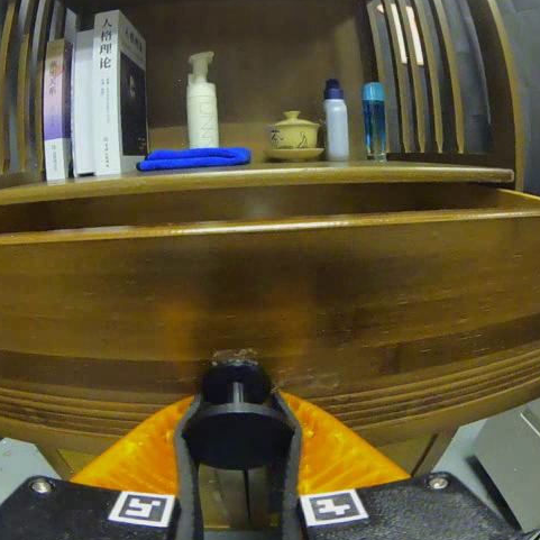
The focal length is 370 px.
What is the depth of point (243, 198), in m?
0.321
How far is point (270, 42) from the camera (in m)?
0.546
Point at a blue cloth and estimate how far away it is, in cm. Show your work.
Position in the image: (209, 156)
Edges: (140, 161), (250, 154)
Apparent size = sqrt((250 - 140)^2 + (161 - 154)^2) = 110 px
True size ≈ 14.1 cm
Distance from the camera = focal length * true size / apparent size = 370 * 14.1 / 110 = 47.4 cm
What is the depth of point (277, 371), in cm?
14.3
